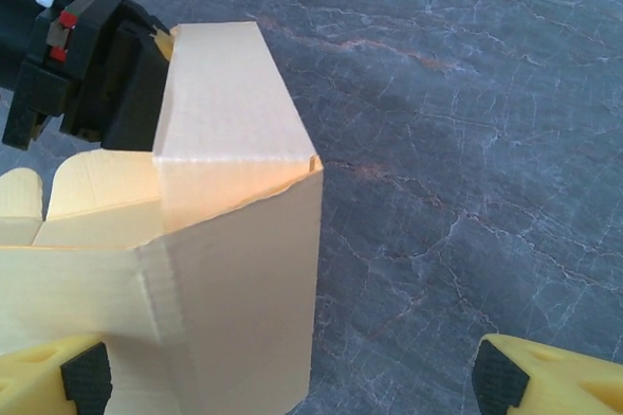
**pointing at the cardboard at x=175, y=250: required horizontal and vertical move
(in cm)**
Left: 2.4 centimetres, then up: 2.5 centimetres.

